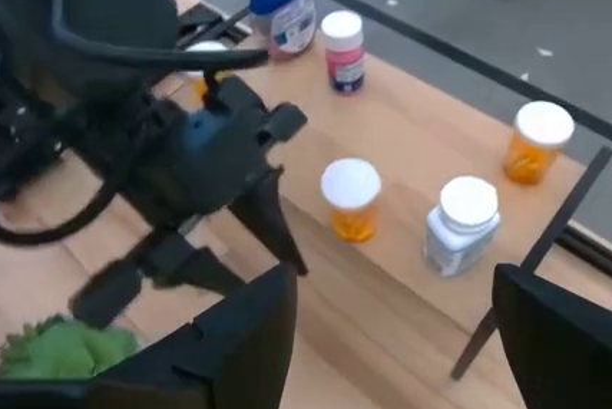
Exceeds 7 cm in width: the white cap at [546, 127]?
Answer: No
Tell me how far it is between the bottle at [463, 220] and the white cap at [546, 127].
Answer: 12.3 cm
